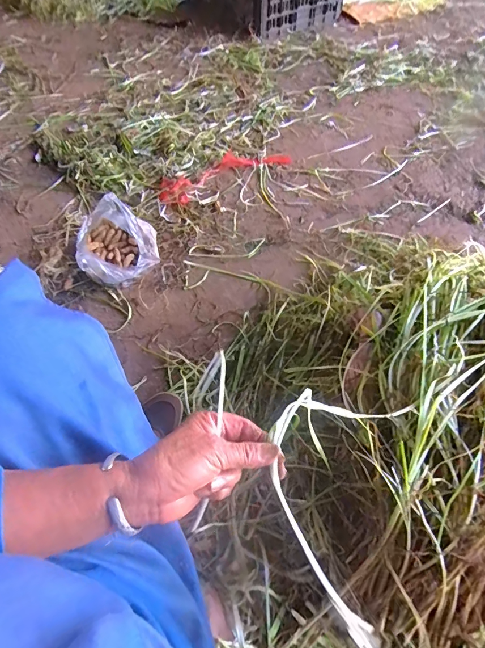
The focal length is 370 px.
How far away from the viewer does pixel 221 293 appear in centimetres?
89.6

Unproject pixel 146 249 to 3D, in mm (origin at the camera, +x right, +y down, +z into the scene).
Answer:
(-238, -184, 907)

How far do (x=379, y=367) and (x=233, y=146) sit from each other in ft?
3.164

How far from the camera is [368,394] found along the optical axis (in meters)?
0.546

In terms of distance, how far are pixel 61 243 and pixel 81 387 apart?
2.436 ft

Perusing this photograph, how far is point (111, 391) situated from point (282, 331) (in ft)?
1.433

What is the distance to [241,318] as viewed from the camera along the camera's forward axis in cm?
86.0

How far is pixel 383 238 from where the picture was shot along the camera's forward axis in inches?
38.73

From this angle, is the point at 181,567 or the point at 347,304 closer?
the point at 181,567

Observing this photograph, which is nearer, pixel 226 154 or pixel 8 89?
pixel 226 154

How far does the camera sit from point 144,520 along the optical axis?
0.297 m

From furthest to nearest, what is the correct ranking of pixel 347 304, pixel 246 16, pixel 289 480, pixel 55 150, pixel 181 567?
pixel 246 16
pixel 55 150
pixel 347 304
pixel 289 480
pixel 181 567

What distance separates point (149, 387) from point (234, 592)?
406 millimetres

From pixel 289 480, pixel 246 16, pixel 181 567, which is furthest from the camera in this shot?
pixel 246 16

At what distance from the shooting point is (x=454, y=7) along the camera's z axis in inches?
77.14

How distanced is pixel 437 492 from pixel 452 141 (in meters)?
1.275

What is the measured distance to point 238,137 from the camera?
49.20 inches

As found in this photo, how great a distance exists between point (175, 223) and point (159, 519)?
0.848 metres

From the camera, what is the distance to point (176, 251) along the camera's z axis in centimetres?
96.5

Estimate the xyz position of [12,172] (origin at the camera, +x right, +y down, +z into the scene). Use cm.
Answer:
(-72.5, -47.8, 115.2)

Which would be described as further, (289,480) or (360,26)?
(360,26)

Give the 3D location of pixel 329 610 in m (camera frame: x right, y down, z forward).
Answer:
(0.110, 0.362, 0.462)

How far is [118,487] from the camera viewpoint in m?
0.286
